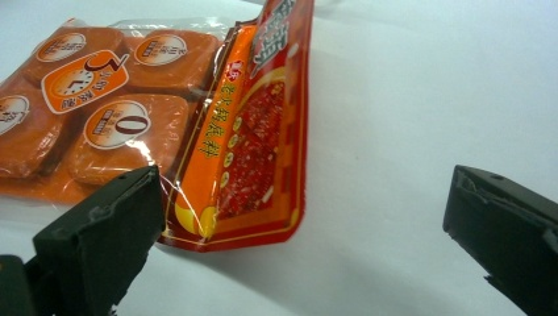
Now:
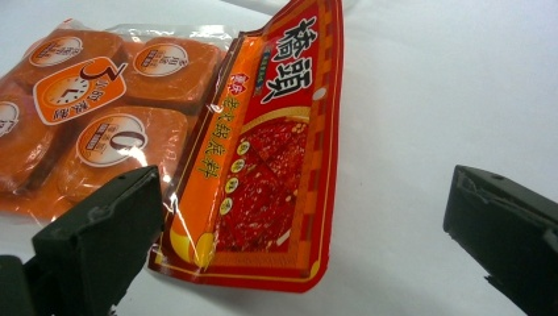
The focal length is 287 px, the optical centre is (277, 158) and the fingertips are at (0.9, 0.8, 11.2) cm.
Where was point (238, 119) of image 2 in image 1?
[235, 102]
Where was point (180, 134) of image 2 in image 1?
[182, 117]
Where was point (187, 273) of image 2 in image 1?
[192, 243]
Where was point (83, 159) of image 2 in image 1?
[91, 144]
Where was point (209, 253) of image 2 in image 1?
[213, 225]
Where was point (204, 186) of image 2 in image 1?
[206, 164]
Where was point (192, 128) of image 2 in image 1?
[193, 113]
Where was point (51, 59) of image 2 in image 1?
[57, 55]
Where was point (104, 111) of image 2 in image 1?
[109, 99]
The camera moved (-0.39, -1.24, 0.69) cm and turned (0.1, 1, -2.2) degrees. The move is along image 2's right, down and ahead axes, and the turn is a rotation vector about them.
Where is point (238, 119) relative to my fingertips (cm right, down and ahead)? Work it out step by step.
In image 1: (235, 102)
Lens distortion: small
Without the rotation = (235, 102) rotated by (-0.1, -1, 2.2) degrees = (232, 101)
Disparity in y = 101 - 119 = -18 px
Pixels from centre = 101 - 158 = -57 px
Depth = (focal length · move down - pixels from centre · move ahead) / disparity = (287 · (-1.24) - (-57) · 0.69) / (-18) = (-355.88 - (-39.33)) / (-18) = -316.55 / (-18) = 17.6 cm
Right of the camera = (x - centre x) · depth / focal length = (238 - 277) · 17.6 / 287 = -2.4 cm
Down from the camera = (y - centre y) · depth / focal length = (119 - 158) · 17.6 / 287 = -2.4 cm
From the fingertips = (right, down, depth) - fingertips = (-2.4, -2.4, 17.6) - (0.9, 0.8, 11.2) = (-3.3, -3.2, 6.4) cm
Would closing now pinch that exact spot? no
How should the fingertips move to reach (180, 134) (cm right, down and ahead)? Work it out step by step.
In image 1: (182, 117)
Lens distortion: small
Without the rotation = (182, 117) rotated by (-0.1, -1, 2.2) degrees = (178, 114)
Disparity in y = 114 - 134 = -20 px
Pixels from centre = 114 - 158 = -44 px
Depth = (focal length · move down - pixels from centre · move ahead) / disparity = (287 · (-1.24) - (-44) · 0.69) / (-20) = (-355.88 - (-30.36)) / (-20) = -325.52 / (-20) = 16.3 cm
Right of the camera = (x - centre x) · depth / focal length = (180 - 277) · 16.3 / 287 = -5.5 cm
Down from the camera = (y - centre y) · depth / focal length = (134 - 158) · 16.3 / 287 = -1.4 cm
From the fingertips = (right, down, depth) - fingertips = (-5.5, -1.4, 16.3) - (0.9, 0.8, 11.2) = (-6.4, -2.2, 5.1) cm
Would closing now pinch that exact spot? no
